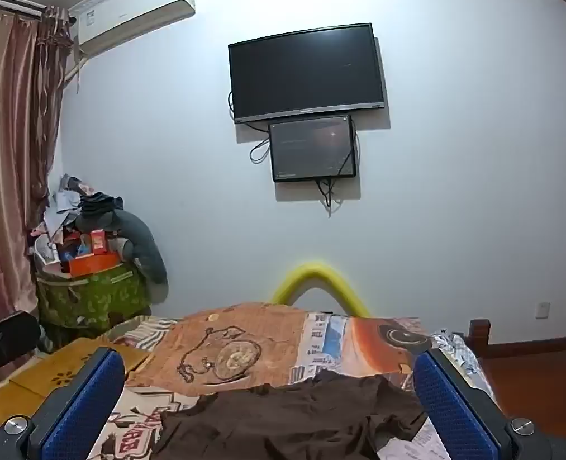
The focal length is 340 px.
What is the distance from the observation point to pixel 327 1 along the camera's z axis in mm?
1498

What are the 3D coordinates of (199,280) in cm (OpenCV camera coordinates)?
(-46.4, 27.9, 186.9)

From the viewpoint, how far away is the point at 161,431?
1.572ft

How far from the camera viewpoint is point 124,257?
5.747 ft

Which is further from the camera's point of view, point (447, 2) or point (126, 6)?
point (126, 6)

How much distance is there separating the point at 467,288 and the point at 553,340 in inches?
26.84

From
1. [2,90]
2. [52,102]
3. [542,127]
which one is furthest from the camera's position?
[52,102]

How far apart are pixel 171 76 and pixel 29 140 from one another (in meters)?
1.01

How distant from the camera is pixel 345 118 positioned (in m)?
1.49

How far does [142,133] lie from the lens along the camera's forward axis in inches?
72.62

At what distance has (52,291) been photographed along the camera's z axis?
1.59 metres

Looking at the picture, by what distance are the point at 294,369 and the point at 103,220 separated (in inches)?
56.25

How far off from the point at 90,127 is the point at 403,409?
2.27 metres

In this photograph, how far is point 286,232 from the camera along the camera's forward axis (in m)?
1.71

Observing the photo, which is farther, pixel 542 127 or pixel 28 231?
pixel 28 231

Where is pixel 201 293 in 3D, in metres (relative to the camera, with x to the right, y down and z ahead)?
(-0.452, 0.350, 1.876)

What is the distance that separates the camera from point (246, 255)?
5.846ft

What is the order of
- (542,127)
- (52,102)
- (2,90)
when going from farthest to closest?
(52,102)
(2,90)
(542,127)

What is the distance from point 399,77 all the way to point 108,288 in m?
1.78

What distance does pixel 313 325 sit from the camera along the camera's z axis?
0.93 metres

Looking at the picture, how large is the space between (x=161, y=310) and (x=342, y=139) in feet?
4.65

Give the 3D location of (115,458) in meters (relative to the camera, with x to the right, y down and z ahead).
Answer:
(-0.257, 0.349, 0.402)

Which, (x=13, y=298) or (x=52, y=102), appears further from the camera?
(x=52, y=102)
